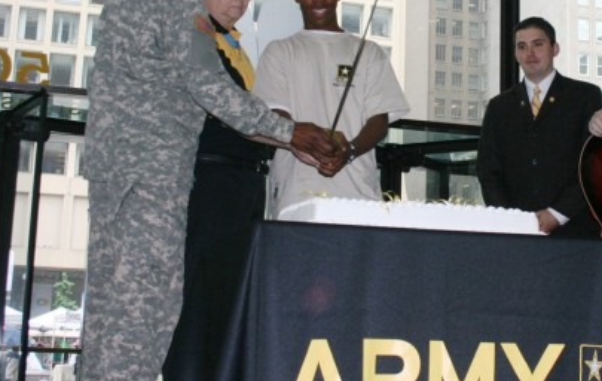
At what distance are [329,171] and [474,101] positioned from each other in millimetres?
5109

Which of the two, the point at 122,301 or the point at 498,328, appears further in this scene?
the point at 122,301

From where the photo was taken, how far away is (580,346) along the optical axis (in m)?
1.72

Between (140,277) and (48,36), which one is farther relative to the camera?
(48,36)

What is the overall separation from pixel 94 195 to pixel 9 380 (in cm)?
257

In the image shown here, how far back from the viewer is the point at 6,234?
451 cm

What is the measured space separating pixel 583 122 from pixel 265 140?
4.73ft

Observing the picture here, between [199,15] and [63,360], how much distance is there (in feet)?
12.3

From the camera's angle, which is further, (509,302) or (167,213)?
(167,213)

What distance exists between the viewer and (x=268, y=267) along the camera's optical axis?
5.17ft

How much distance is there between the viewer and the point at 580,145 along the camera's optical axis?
311 cm

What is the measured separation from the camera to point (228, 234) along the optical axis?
2466 millimetres

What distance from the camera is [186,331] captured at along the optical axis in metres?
2.45

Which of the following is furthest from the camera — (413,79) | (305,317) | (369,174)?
(413,79)

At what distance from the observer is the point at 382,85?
2.67 m

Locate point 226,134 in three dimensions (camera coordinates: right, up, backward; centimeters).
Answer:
(-21, 16, -250)

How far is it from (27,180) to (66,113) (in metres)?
0.40

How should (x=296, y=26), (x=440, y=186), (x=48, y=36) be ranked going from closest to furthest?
1. (x=296, y=26)
2. (x=440, y=186)
3. (x=48, y=36)

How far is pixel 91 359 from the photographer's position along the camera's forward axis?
2108mm

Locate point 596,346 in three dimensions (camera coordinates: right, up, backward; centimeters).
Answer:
(58, -31, -173)

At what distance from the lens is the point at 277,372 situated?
1.54 meters

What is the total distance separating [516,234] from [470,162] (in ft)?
11.0

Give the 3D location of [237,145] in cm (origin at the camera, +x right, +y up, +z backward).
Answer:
(-18, 13, -250)
